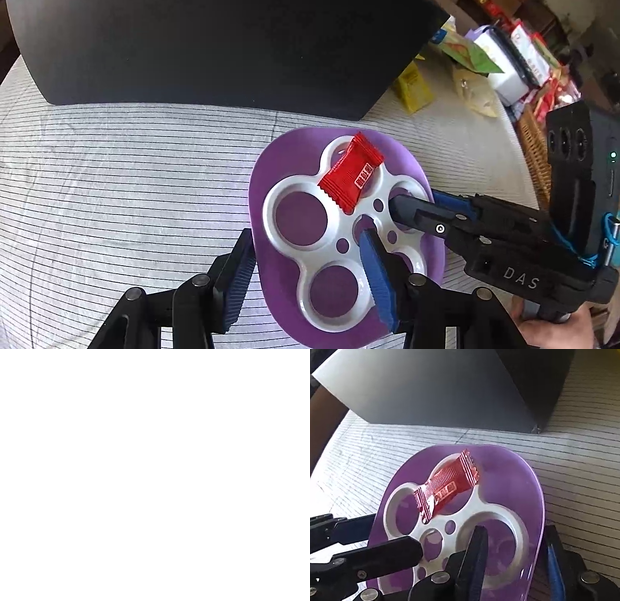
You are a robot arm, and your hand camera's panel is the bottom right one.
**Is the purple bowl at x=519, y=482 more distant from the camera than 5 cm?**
yes

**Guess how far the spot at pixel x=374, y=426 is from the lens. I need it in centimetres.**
31.3 cm

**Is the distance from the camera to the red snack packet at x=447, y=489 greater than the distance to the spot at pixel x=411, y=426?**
no

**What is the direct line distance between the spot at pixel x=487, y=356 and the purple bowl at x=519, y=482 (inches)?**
2.7 in

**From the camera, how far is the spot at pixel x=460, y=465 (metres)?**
0.139 m

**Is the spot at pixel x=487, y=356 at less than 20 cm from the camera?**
yes

